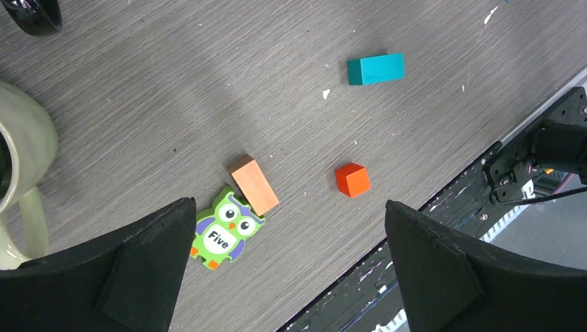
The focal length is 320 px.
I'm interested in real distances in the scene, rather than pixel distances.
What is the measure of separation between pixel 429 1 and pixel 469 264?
347 mm

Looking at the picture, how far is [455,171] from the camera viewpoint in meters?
0.411

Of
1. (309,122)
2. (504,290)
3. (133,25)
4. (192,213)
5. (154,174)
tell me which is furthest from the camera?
(309,122)

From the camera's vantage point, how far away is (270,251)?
0.339 metres

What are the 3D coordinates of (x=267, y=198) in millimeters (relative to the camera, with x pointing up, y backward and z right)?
(-30, -297, -24)

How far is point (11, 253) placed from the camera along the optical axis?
18.7 cm

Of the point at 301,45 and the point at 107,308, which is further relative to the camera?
the point at 301,45

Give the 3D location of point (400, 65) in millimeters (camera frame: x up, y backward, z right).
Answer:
(99, -317, 107)

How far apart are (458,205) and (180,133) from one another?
14.12 inches

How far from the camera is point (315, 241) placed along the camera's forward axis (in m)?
0.357

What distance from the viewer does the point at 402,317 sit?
16.96 inches

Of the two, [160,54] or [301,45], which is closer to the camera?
[160,54]

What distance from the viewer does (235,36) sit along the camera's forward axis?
280 millimetres

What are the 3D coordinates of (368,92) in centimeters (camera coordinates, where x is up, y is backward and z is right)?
(7.8, -33.9, 7.9)

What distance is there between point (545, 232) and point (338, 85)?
17.61 inches

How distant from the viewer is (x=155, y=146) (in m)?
0.276

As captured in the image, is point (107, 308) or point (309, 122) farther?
point (309, 122)

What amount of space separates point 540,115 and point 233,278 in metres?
0.463

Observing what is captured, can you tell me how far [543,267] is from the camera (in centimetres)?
7.1

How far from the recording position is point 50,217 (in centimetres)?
25.9

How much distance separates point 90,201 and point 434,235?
272mm

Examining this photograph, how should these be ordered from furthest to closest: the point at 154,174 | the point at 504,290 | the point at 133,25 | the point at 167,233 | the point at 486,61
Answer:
the point at 486,61 → the point at 154,174 → the point at 133,25 → the point at 167,233 → the point at 504,290

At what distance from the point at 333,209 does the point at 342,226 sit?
1.01 inches
